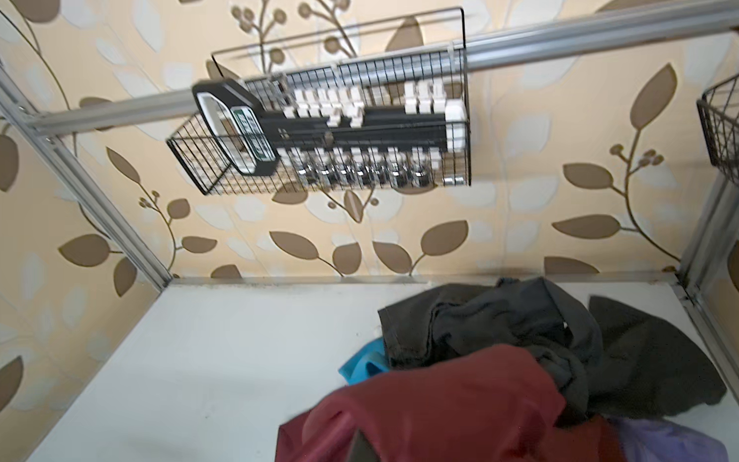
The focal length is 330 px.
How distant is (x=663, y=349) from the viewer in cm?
45.2

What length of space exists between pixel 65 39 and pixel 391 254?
2.224 feet

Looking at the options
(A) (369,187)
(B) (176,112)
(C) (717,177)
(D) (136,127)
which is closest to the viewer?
(A) (369,187)

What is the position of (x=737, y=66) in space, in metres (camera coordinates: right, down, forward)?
(0.454, -0.190, 0.370)

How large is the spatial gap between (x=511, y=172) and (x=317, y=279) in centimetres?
48.4

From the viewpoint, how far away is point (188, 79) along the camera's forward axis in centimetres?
56.4

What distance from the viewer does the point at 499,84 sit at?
1.476ft

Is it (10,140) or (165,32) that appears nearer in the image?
(165,32)

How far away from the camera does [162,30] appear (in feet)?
1.715

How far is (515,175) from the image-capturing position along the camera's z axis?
53.6 cm

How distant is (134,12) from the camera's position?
51.6 centimetres

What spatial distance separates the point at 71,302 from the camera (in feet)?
2.563

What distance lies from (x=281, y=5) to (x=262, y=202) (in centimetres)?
36.4

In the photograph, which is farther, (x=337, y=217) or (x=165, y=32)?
(x=337, y=217)

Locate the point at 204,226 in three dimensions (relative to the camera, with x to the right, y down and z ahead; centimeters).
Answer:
(-38.0, -1.3, 80.0)

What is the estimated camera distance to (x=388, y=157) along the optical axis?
0.378 meters

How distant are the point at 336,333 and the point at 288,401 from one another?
134mm

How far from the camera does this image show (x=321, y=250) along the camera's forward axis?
76.1 centimetres

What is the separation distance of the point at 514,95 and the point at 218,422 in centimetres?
68.4

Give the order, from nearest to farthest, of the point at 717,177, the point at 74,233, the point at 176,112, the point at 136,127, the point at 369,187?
the point at 369,187, the point at 717,177, the point at 176,112, the point at 136,127, the point at 74,233

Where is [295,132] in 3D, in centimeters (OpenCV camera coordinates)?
(-8.6, -11.0, 39.5)

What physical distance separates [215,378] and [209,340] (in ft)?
0.318
